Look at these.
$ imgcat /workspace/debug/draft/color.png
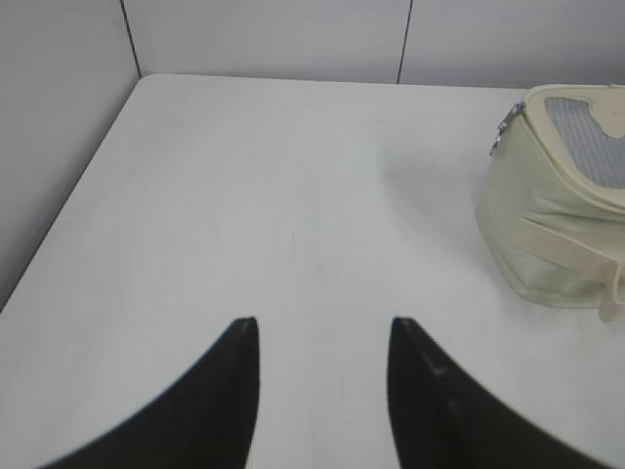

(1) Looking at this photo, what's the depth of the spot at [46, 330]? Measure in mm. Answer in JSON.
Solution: {"answer_mm": 415}
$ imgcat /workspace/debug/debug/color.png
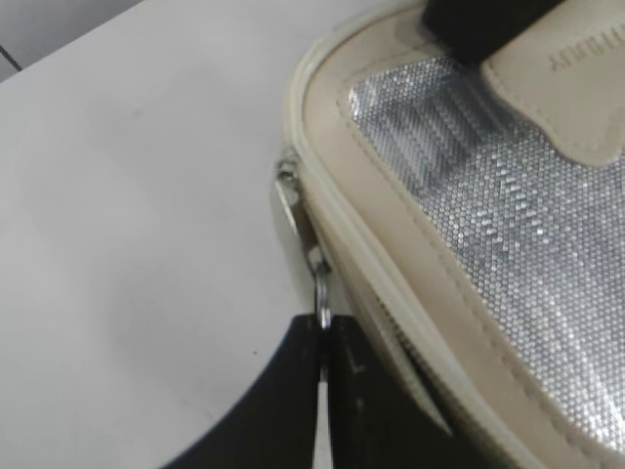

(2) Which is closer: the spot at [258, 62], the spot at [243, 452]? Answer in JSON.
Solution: {"answer": "spot at [243, 452]"}
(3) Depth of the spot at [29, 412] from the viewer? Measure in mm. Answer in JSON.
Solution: {"answer_mm": 231}
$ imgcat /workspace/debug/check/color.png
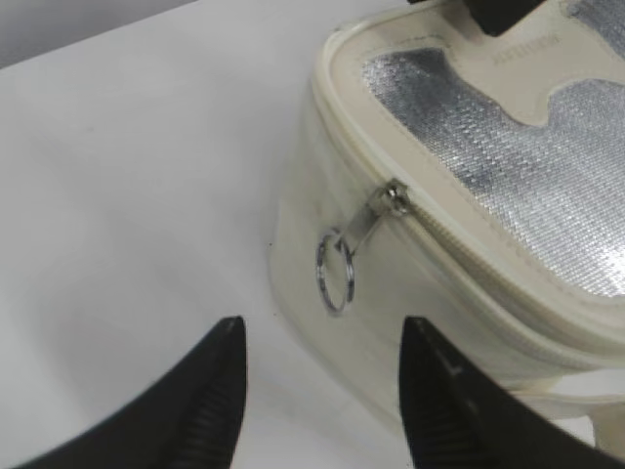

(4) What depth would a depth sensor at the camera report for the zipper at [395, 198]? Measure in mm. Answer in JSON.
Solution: {"answer_mm": 142}
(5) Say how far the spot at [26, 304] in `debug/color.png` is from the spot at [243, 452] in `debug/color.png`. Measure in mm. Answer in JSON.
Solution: {"answer_mm": 236}
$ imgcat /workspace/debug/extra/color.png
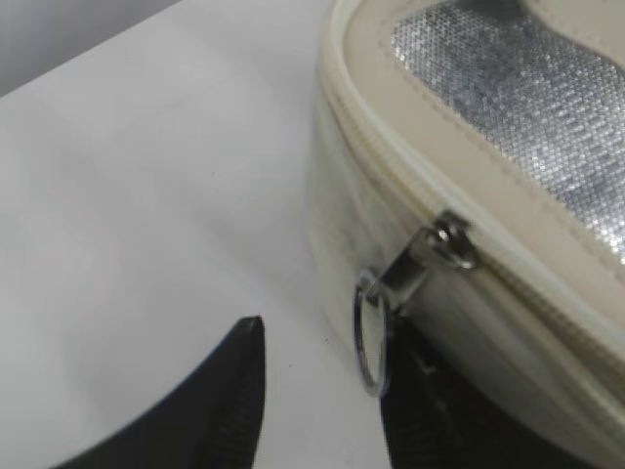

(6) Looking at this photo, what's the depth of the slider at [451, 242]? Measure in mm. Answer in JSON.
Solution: {"answer_mm": 88}
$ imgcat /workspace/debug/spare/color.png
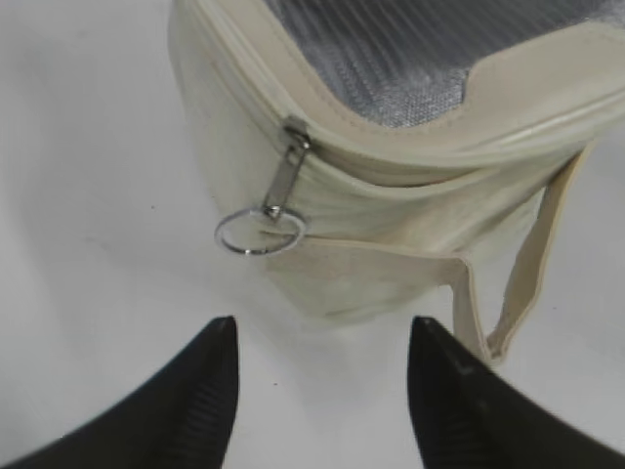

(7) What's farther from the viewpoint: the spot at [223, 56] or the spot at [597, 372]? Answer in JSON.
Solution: {"answer": "spot at [597, 372]"}
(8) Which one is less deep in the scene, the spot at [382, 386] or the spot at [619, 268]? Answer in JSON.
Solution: {"answer": "spot at [382, 386]"}
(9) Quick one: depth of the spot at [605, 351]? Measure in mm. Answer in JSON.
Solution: {"answer_mm": 248}
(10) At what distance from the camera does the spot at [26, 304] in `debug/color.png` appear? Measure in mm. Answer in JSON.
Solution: {"answer_mm": 254}
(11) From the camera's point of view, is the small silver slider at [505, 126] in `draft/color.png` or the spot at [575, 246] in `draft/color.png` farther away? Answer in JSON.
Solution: {"answer": "small silver slider at [505, 126] in `draft/color.png`"}
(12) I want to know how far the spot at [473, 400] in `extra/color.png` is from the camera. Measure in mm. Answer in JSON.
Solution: {"answer_mm": 81}
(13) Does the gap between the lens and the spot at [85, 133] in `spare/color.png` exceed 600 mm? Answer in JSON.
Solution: {"answer": false}
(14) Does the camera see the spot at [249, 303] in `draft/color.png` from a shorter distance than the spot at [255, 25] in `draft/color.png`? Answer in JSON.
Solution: {"answer": true}
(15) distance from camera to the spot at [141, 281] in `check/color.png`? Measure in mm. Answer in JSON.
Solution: {"answer_mm": 266}
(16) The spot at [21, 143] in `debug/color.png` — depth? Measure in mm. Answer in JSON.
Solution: {"answer_mm": 299}
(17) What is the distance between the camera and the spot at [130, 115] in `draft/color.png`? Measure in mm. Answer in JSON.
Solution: {"answer_mm": 655}
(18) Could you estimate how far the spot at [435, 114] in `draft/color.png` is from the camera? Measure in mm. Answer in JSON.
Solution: {"answer_mm": 664}
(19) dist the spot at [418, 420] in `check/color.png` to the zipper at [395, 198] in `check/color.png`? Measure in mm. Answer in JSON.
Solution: {"answer_mm": 63}
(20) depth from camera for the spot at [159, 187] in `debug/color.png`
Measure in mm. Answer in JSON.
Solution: {"answer_mm": 278}
